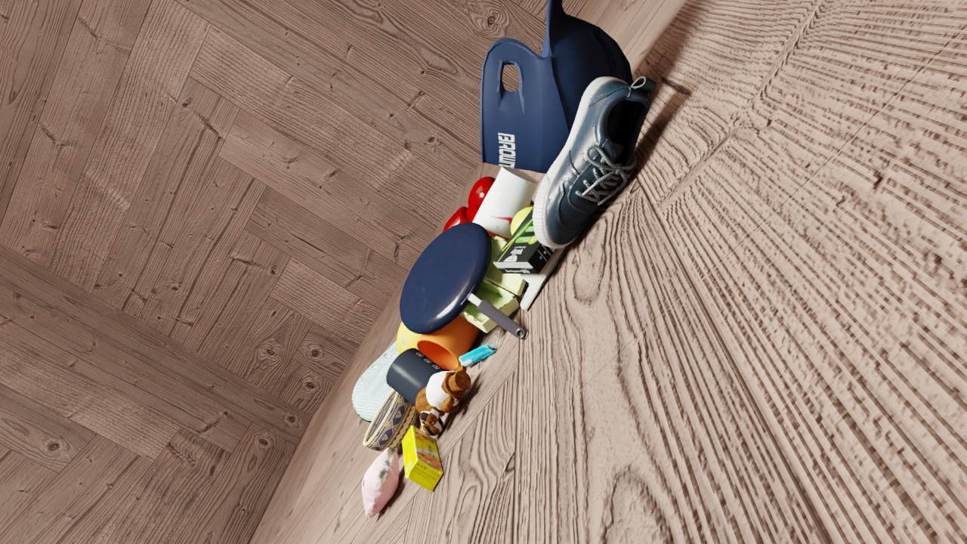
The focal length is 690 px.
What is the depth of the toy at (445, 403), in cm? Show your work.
Edge pixels: (464, 367), (420, 428)
True size ≈ 10.5 cm
Apparent size = √((464 - 420)² + (428 - 367)²) = 75 px
Depth = focal length · true size / apparent size = 690 · 10.5 / 75 = 96.6 cm
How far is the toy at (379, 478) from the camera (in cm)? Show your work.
Edge pixels: (399, 456), (364, 510)
True size ≈ 9.7 cm
Apparent size = √((399 - 364)² + (510 - 456)²) = 64 px
Depth = focal length · true size / apparent size = 690 · 9.7 / 64 = 104.6 cm
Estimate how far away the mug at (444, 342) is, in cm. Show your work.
Edge pixels: (464, 318), (431, 360)
True size ≈ 8.6 cm
Apparent size = √((464 - 431)² + (360 - 318)²) = 53 px
Depth = focal length · true size / apparent size = 690 · 8.6 / 53 = 112.0 cm
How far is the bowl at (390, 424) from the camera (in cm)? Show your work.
Edge pixels: (407, 401), (370, 449)
True size ≈ 10.2 cm
Apparent size = √((407 - 370)² + (449 - 401)²) = 61 px
Depth = focal length · true size / apparent size = 690 · 10.2 / 61 = 115.4 cm
